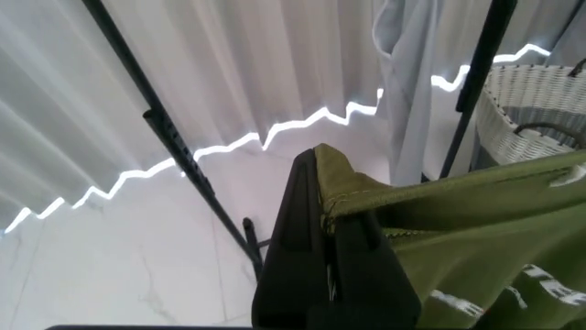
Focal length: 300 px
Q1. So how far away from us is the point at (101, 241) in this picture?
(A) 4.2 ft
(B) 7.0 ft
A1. (A)

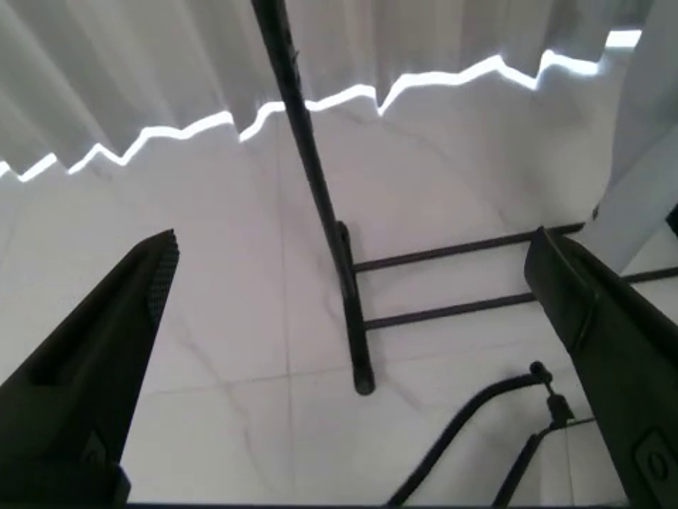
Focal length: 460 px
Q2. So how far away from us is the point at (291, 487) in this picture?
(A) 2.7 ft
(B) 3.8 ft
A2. (A)

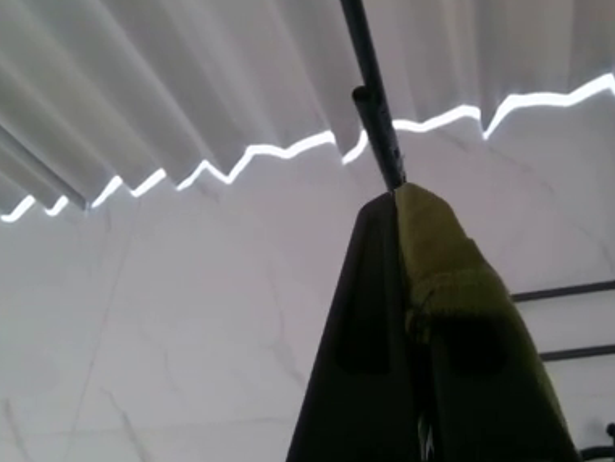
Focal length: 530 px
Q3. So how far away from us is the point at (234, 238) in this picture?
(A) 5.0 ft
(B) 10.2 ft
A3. (A)

